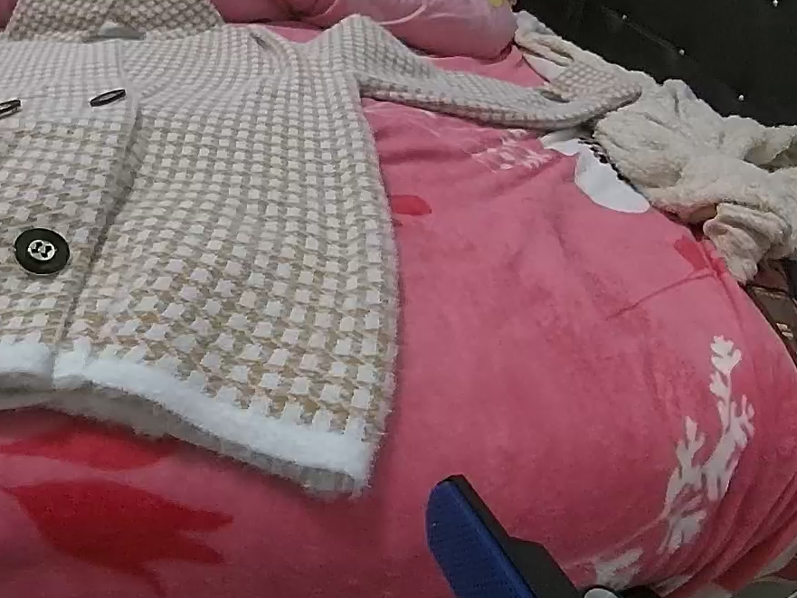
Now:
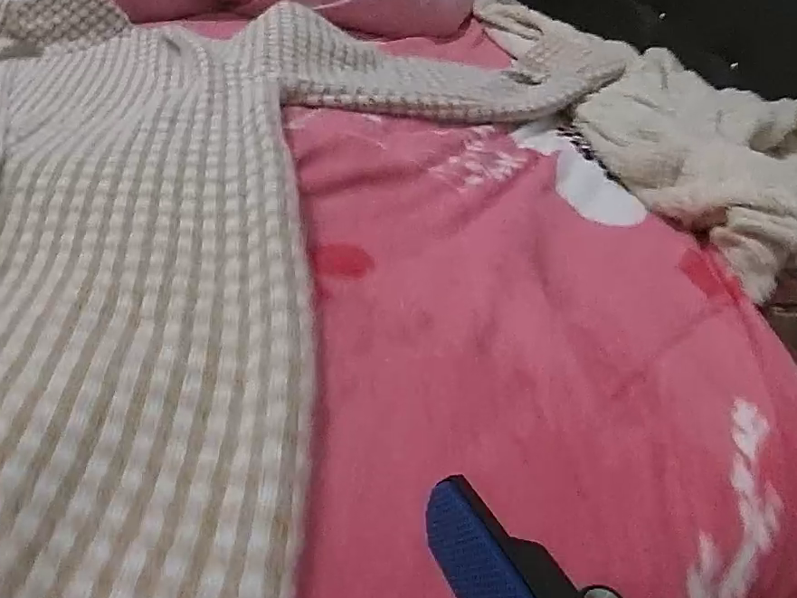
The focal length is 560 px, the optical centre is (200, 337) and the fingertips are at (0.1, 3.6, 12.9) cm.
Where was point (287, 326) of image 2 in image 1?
[377, 231]
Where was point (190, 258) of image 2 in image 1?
[299, 185]
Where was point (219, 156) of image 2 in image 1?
[313, 123]
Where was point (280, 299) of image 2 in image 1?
[370, 214]
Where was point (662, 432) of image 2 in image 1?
[651, 343]
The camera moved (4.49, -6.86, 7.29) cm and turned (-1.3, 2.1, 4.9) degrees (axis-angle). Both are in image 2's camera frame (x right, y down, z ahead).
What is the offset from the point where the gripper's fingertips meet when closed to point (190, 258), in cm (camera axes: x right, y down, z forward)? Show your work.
Match in image 1: (299, 185)
Lens distortion: too large to triangulate
Depth ≈ 26.5 cm
Right of the camera = (x − centre x) × depth / focal length = (190 − 200) × 26.5 / 560 = -0.5 cm
Down from the camera = (y − centre y) × depth / focal length = (258 − 337) × 26.5 / 560 = -3.7 cm
Offset = (right, down, depth) − fingertips = (-0.5, -3.7, 26.5) − (0.1, 3.6, 12.9) = (-0.6, -7.3, 13.6) cm
Would closing now pinch that exact spot? no
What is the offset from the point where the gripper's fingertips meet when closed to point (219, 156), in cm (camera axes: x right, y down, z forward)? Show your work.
Match in image 1: (313, 123)
Lens distortion: too large to triangulate
Depth ≈ 32.0 cm
Right of the camera ≈ 1.1 cm
Down from the camera ≈ -10.8 cm
Offset = (right, down, depth) − fingertips = (1.1, -10.8, 32.0) − (0.1, 3.6, 12.9) = (1.0, -14.4, 19.1) cm
Would closing now pinch that exact spot? no
